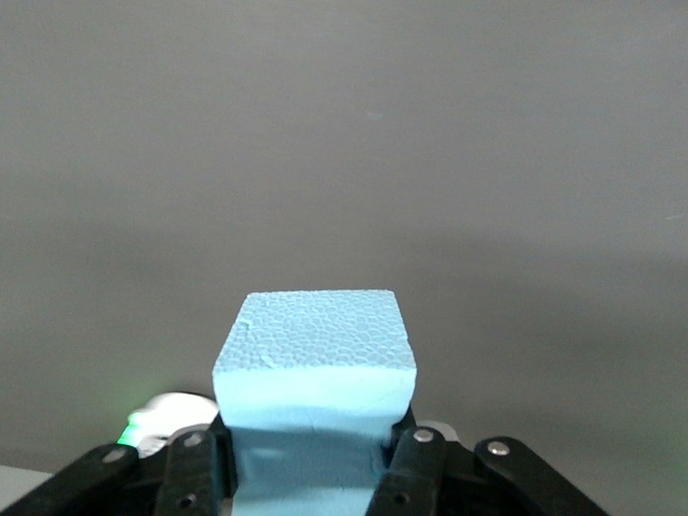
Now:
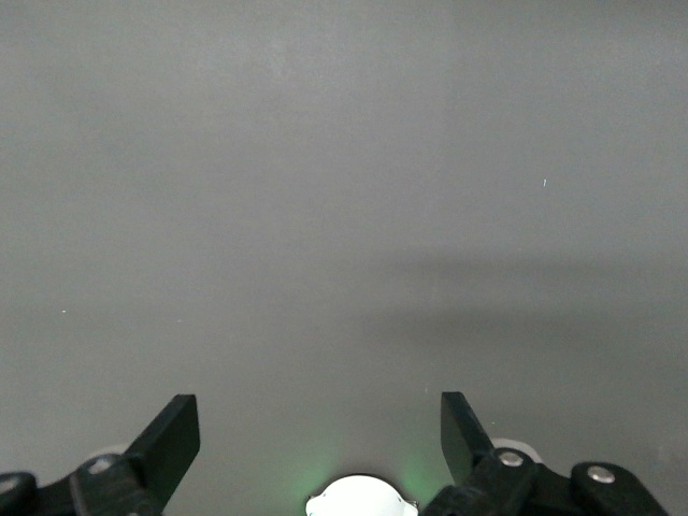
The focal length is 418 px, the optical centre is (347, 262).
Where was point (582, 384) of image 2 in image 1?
hidden
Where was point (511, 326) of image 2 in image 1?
[335, 263]
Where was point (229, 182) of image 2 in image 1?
[50, 70]
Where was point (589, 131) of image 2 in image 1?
[420, 66]
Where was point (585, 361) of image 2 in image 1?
[405, 308]
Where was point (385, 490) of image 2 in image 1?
[213, 410]
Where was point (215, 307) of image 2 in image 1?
[42, 206]
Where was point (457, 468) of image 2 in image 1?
on the gripper
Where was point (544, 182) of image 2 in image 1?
[372, 115]
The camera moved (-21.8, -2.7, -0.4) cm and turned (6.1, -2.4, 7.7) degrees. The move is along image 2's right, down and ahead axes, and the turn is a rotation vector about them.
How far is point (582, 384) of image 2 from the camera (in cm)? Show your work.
Match in image 1: hidden, so can't triangulate
Depth ≈ 59.7 cm
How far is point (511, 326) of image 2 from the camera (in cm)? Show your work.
Match in image 1: (335, 263)
Lens distortion: small
Without the rotation = (335, 263) rotated by (-6.1, 2.4, -7.7) degrees = (356, 308)
Disparity in x = 356 - 511 = -155 px
Pixels from centre = 356 - 347 = 9 px
Depth = (focal length · move right - pixels from centre · move ahead) / disparity = (418 · (-21.8) - 9 · (-0.4)) / (-155) = (-9112.4 - (-3.6)) / (-155) = -9108.8 / (-155) = 58.8 cm
